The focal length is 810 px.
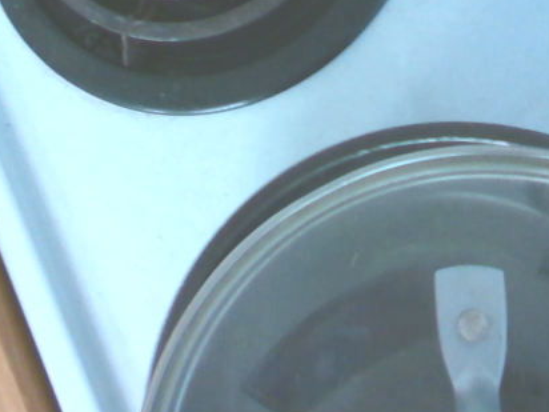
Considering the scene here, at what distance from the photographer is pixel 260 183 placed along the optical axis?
1.021 feet

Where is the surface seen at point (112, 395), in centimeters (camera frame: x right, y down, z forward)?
(-6.1, 7.2, 31.4)

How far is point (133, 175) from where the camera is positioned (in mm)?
321

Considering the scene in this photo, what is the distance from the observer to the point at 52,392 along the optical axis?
320 millimetres

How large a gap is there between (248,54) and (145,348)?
120mm

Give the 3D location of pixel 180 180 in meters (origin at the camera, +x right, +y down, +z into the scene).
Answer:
(-0.037, -0.010, 0.317)

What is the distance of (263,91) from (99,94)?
0.217 ft

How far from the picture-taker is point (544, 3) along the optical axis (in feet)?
0.98

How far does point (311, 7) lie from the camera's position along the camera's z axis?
307mm

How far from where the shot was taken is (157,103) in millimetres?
317

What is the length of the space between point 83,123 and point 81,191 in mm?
27

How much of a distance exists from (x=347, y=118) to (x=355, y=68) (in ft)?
0.06

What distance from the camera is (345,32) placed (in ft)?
1.01

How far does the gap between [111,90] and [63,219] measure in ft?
0.18

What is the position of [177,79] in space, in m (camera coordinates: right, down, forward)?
(-0.038, -0.050, 0.315)

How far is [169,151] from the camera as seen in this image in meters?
0.32

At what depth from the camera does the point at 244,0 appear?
0.31 metres

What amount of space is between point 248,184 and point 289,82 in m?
0.04
